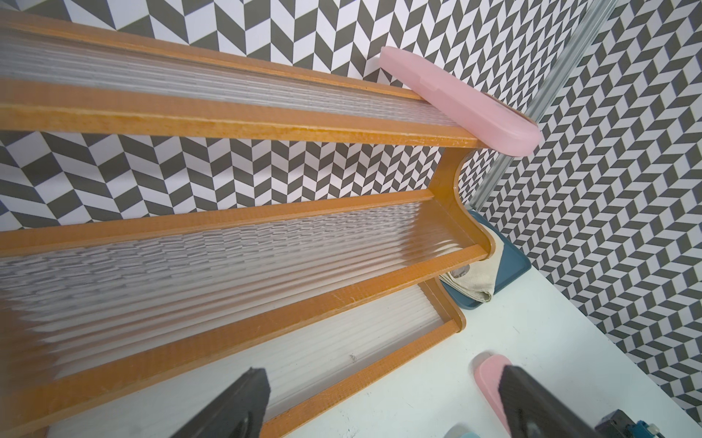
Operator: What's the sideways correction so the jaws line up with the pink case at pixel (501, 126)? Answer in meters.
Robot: right: 0.112
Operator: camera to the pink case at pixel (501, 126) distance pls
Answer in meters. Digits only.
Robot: 0.208
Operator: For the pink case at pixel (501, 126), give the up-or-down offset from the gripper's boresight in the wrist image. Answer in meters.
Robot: up: 0.069
